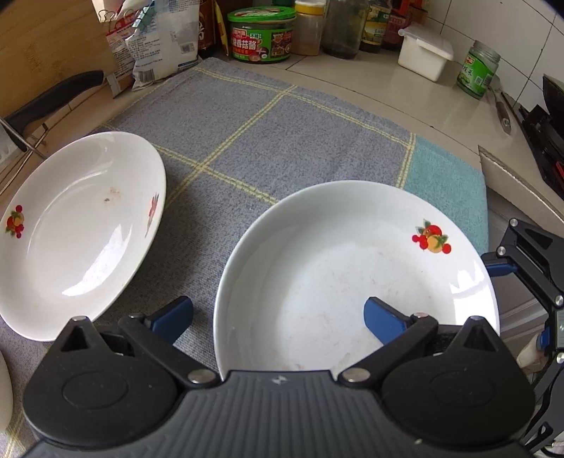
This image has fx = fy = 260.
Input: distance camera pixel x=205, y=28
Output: 294 mm
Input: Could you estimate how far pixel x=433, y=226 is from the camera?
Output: 164 mm
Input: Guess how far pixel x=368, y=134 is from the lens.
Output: 250 mm
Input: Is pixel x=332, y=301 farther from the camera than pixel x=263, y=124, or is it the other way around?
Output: Pixel x=263, y=124
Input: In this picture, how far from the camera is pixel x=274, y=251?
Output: 160 mm
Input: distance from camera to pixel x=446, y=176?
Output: 231 mm
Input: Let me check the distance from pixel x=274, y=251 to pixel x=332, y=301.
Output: 48 mm
